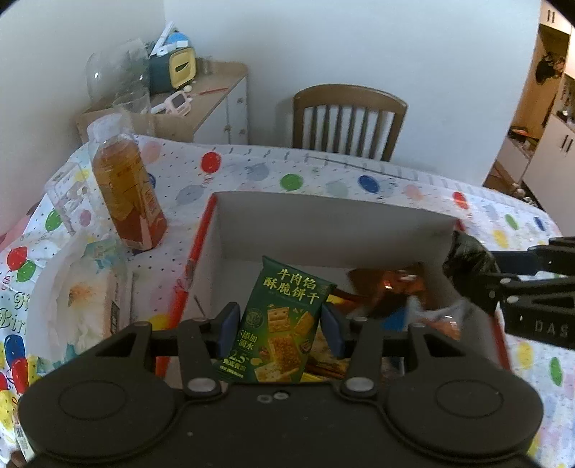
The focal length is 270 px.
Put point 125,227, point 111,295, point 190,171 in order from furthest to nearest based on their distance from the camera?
1. point 190,171
2. point 125,227
3. point 111,295

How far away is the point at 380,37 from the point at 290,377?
112.0 cm

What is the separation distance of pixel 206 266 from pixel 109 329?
114 mm

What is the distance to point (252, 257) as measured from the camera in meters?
0.329

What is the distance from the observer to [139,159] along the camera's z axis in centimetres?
27.1

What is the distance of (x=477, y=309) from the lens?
0.667ft

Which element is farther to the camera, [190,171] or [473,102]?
[473,102]

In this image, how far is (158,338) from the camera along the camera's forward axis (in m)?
0.088

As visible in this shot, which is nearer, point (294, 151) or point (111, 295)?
point (111, 295)

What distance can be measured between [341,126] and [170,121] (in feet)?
2.176

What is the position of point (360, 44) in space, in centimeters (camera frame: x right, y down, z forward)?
(30.0, -76.8, 78.2)

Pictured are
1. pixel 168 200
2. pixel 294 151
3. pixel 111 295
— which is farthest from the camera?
pixel 294 151

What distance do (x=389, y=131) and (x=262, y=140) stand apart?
1.836 ft

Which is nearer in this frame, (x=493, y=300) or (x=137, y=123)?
(x=493, y=300)

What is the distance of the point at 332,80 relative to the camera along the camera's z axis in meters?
0.916

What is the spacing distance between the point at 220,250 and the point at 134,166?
144mm

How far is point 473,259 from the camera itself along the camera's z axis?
0.500 feet

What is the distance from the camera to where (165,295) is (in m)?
0.295

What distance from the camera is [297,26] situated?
759 millimetres

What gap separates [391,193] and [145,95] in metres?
0.501

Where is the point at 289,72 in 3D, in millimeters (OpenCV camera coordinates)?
(29, -688, 911)

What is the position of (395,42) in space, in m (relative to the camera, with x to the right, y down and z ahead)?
(0.439, -0.781, 0.746)

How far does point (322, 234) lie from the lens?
29.8 centimetres
